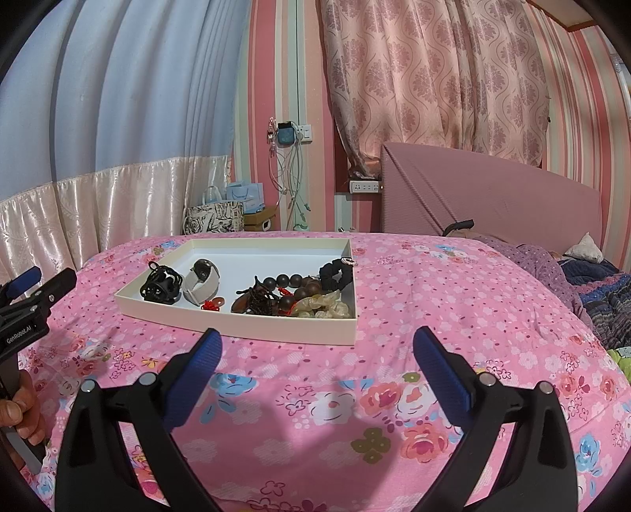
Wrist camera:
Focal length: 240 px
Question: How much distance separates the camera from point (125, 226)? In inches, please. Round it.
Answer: 23 inches

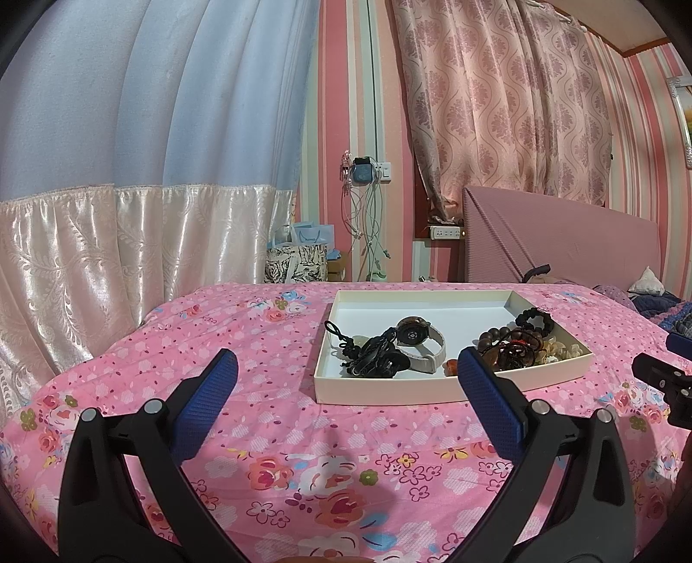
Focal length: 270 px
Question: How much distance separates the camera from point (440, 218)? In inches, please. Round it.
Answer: 47 inches

